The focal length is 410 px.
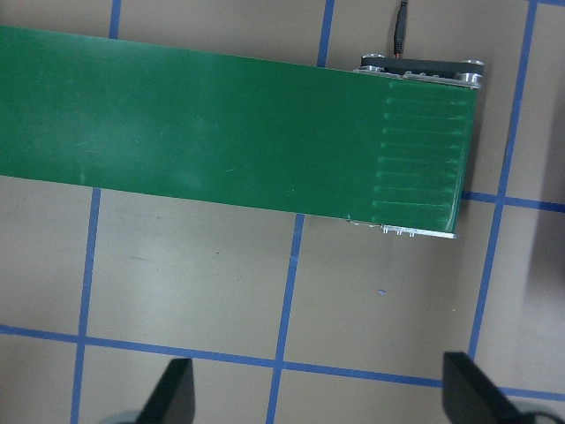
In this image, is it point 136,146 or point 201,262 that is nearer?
point 136,146

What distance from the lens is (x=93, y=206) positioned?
0.49 m

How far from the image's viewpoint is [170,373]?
131 millimetres

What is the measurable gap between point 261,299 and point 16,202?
1.037ft

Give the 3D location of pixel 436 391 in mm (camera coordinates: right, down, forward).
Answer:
(191, 229, 518)

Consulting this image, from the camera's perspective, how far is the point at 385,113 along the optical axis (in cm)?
41.6

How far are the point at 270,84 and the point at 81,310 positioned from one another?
1.162 feet

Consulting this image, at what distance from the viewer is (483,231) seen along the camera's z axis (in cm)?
50.1

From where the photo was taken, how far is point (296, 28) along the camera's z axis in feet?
1.55

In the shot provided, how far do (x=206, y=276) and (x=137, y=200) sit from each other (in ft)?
0.40

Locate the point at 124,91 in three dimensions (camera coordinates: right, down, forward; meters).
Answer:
(-0.162, -0.121, 0.410)

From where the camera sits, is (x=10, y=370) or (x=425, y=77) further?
(x=10, y=370)

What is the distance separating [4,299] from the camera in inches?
19.57

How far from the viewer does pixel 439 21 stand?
0.48 meters

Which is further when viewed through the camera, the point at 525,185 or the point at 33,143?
the point at 525,185

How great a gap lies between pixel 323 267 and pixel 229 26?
304 millimetres

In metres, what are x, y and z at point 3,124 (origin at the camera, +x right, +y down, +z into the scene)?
(-0.285, -0.088, 0.410)

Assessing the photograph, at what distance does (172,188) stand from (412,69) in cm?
27.7

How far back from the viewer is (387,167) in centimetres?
42.1

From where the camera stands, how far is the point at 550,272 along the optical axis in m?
0.51

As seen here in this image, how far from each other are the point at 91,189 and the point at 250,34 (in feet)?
0.86
